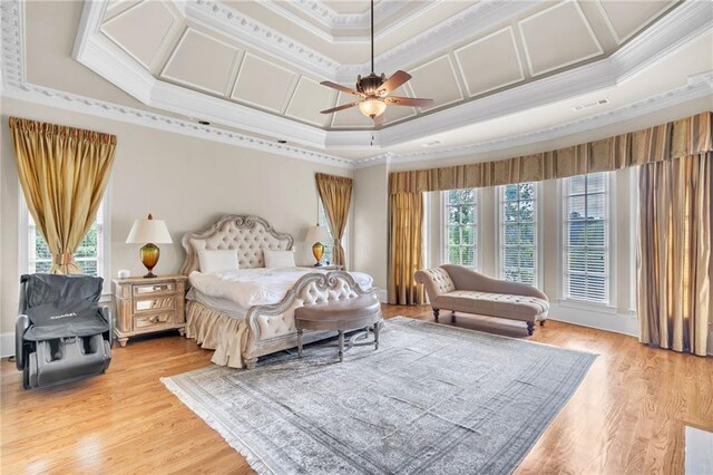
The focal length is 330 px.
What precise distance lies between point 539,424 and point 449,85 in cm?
433

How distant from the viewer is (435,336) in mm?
4555

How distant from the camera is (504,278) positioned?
5.96 meters

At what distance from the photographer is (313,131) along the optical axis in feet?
20.0

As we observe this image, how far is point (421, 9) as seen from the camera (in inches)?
149

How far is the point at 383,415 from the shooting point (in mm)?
2539

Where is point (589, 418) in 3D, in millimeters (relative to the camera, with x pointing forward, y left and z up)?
(2529, -1770, -1373)

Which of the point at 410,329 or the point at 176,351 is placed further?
the point at 410,329

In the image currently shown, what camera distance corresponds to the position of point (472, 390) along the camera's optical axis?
2945 mm

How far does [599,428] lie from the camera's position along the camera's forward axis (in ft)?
7.85

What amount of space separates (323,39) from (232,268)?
344cm

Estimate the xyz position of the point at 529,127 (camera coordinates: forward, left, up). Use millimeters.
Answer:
(5195, -2698, 1709)

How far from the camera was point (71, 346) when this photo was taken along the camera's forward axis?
2979 millimetres

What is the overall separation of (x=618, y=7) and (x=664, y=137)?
5.74ft

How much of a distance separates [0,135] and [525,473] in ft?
18.9

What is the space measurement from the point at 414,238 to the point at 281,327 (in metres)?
3.85

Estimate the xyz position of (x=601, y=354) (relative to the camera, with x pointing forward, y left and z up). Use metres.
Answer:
(3.90, -2.86, -1.36)

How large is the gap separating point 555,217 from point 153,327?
6110mm

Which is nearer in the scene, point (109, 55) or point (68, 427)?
point (68, 427)

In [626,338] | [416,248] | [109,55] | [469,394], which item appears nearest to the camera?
[469,394]

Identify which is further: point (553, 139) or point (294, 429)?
point (553, 139)

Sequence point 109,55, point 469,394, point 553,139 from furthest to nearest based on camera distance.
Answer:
point 553,139 > point 109,55 > point 469,394

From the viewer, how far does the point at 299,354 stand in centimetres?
370
